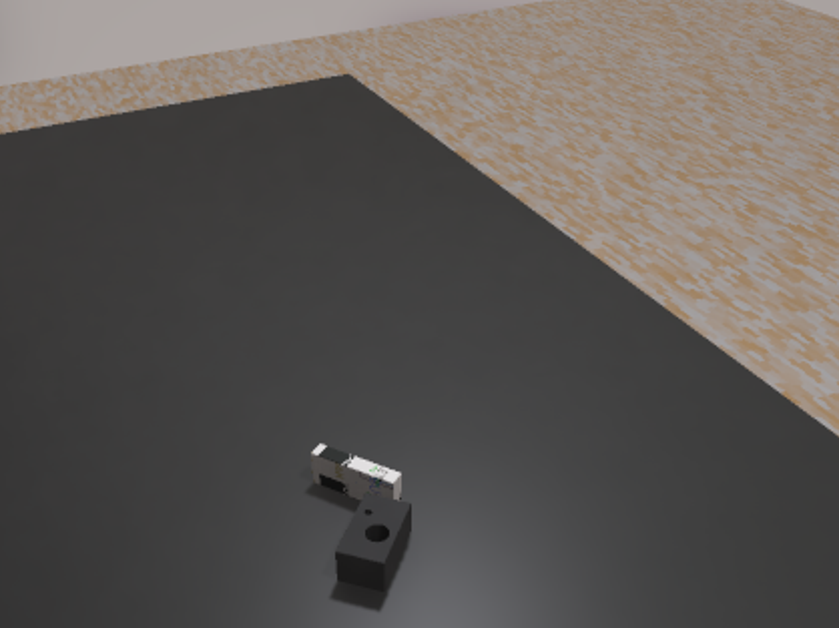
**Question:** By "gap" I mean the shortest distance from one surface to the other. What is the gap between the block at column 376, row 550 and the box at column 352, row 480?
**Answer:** 0.018 meters

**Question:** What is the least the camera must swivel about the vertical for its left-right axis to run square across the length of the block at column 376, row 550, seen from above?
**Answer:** 17 deg

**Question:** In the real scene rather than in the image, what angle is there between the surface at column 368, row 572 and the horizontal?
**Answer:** 90 deg

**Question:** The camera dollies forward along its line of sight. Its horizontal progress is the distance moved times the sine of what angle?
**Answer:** 57 deg

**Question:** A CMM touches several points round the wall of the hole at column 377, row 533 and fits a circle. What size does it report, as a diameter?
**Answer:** 0.023 meters

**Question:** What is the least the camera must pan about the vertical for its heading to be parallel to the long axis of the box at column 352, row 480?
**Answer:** 63 deg

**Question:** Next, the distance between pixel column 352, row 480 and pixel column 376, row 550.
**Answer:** 0.113 meters

